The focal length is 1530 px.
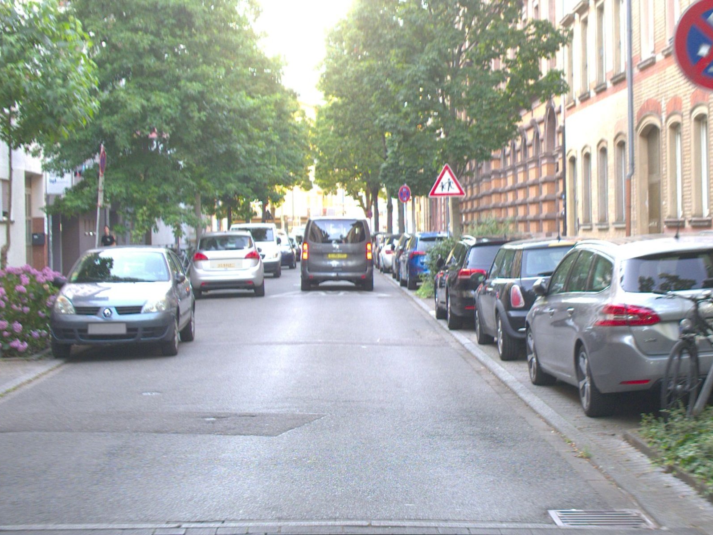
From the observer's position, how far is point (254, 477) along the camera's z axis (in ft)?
32.9

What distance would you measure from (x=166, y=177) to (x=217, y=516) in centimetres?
2845

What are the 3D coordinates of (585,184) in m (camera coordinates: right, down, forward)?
(6.48, -2.32, 43.06)

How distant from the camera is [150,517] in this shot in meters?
8.71

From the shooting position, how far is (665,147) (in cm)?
3255

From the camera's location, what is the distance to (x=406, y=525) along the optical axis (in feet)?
27.3

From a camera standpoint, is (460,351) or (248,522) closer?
(248,522)

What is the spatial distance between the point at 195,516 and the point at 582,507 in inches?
88.7

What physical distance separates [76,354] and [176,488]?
34.2 feet

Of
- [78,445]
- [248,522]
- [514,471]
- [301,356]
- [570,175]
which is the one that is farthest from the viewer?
[570,175]

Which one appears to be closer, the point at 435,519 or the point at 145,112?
the point at 435,519

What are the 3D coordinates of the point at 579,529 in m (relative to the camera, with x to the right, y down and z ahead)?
(1.23, 1.44, 8.42)

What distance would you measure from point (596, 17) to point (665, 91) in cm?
928

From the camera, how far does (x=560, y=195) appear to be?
47.1 meters

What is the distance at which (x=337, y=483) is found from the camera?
9656 mm

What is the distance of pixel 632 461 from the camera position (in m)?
10.4

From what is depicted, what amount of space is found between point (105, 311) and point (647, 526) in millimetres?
11751

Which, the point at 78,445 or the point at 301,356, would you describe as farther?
the point at 301,356

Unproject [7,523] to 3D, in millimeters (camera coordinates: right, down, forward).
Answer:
(-1965, 1430, 8623)

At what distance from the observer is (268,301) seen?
3276 centimetres

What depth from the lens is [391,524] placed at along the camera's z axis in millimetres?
8459

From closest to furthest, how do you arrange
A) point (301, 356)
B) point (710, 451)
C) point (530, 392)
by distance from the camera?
point (710, 451), point (530, 392), point (301, 356)

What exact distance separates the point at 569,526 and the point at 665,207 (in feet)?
83.2
